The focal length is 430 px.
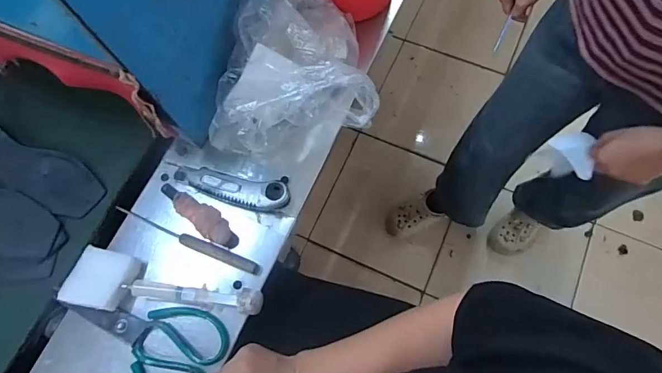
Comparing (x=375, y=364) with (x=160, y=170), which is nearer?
(x=375, y=364)

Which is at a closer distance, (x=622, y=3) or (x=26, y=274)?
(x=622, y=3)

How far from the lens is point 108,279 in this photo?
50.6cm

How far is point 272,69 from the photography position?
1.619 feet

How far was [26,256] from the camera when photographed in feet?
1.82

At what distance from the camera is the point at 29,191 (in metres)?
0.60

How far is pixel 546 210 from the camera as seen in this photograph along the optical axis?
1193 millimetres

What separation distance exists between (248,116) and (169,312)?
0.812ft

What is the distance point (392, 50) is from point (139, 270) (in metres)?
1.23

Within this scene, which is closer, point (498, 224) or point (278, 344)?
point (278, 344)

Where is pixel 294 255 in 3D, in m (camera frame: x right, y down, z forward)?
(-0.113, 0.213, 1.363)

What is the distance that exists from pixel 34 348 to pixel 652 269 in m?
1.54

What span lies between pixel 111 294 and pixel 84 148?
23.4cm

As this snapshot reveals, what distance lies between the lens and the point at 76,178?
0.60 metres

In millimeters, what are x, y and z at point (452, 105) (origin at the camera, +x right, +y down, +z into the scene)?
(445, -297, 1555)

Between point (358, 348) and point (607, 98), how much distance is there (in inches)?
20.22

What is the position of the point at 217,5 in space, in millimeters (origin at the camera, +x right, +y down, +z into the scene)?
(-128, -206, 489)

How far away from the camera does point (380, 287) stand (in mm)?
1330

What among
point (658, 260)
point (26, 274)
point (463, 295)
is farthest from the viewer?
point (658, 260)

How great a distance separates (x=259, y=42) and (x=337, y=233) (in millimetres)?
961

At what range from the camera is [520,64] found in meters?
0.72

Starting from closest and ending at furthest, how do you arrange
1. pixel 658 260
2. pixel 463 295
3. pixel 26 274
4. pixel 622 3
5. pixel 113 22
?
pixel 113 22
pixel 463 295
pixel 622 3
pixel 26 274
pixel 658 260

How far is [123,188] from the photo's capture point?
1.957 ft
